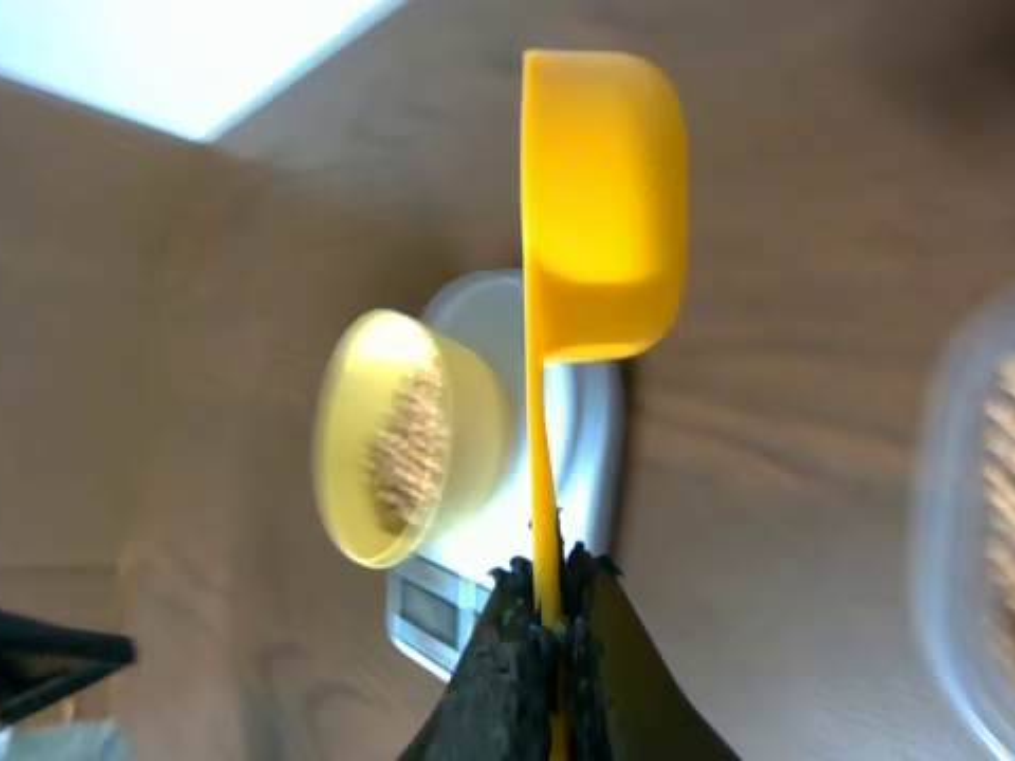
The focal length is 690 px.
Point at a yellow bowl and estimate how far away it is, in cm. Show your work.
Pixel: (390, 345)
Opposite edges: (366, 565), (442, 336)
Span in pixels = sqrt((442 - 366)**2 + (565 - 336)**2) = 241 px
Physical span ~ 11.8 cm
Depth = focal length * physical span / span in pixels = 690 * 11.8 / 241 = 33.8 cm
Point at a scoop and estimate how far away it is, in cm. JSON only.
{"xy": [601, 123], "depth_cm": 11.4}
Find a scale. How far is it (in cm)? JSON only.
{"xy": [474, 313], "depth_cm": 35.2}
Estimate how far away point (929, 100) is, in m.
0.239
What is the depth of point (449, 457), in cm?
28.8
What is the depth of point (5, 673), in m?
0.346
